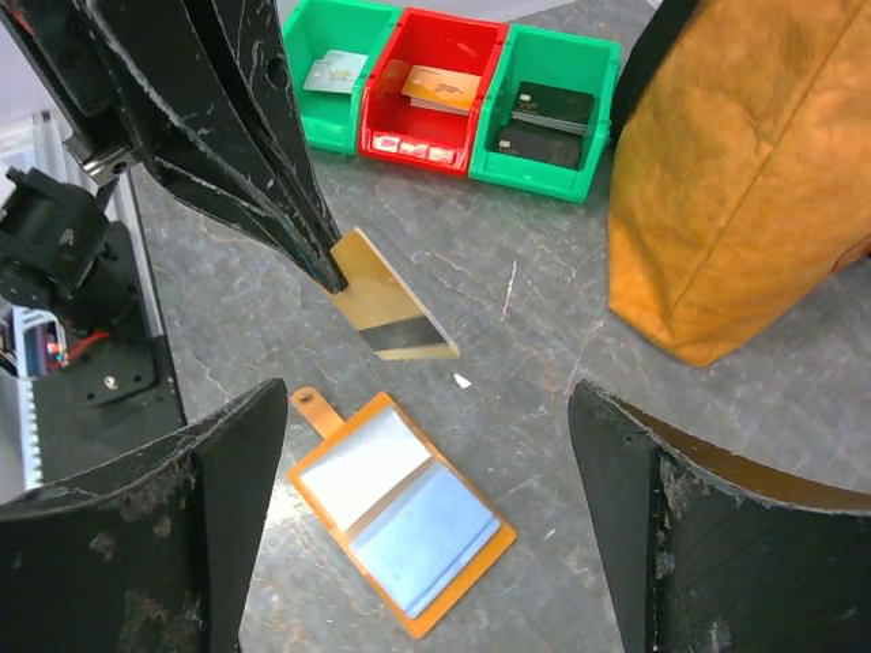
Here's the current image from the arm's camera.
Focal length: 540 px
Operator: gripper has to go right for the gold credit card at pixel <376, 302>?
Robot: No.
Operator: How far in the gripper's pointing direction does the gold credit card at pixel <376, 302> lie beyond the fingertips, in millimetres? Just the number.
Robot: 55
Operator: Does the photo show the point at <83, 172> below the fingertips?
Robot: No.
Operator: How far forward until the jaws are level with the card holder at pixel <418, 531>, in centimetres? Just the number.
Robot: 5.5
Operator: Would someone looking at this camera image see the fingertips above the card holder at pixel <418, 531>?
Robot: Yes.
